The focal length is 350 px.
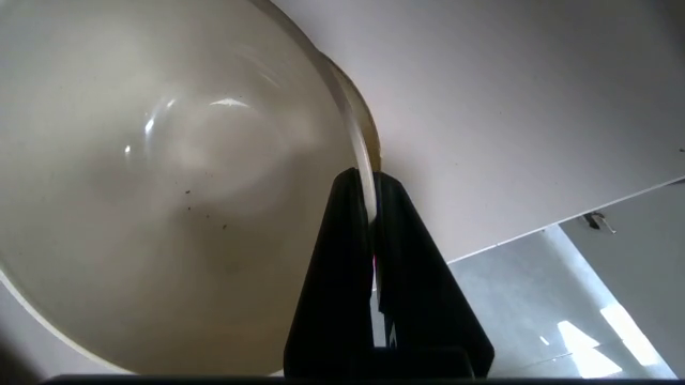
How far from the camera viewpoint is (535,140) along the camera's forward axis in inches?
6.24

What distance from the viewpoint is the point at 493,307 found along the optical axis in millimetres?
537

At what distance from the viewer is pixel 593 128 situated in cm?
15.3

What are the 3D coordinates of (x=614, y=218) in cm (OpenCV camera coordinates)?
(22.6, 2.2, 28.1)

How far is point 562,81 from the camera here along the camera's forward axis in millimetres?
155

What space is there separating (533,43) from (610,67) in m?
0.034

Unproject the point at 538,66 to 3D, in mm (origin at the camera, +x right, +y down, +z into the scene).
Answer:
(91, -57, 157)

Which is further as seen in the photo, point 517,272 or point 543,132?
point 517,272

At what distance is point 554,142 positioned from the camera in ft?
0.516

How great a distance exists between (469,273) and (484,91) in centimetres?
44.6

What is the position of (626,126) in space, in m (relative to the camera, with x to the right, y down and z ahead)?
(0.126, -0.029, 0.150)

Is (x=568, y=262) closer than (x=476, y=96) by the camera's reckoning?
No

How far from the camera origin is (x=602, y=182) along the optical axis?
0.154 m

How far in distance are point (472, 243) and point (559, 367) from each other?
48.8cm

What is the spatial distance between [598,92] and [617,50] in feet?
0.062

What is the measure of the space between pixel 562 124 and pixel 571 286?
1.508 ft

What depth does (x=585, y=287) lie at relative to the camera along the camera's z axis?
1.649ft

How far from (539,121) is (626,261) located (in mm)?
241

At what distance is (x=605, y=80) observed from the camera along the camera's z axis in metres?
0.151

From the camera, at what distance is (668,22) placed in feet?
0.474
